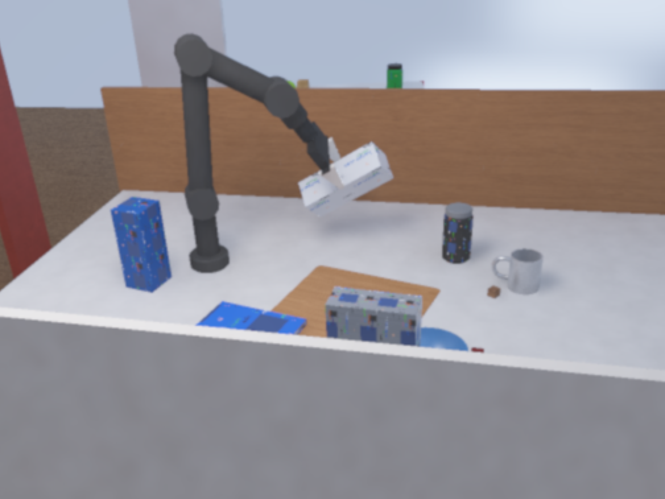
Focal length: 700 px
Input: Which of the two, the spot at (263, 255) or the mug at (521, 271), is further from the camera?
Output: the spot at (263, 255)
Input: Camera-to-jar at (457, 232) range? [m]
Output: 1.59 m
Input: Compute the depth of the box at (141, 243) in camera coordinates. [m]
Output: 1.50 m
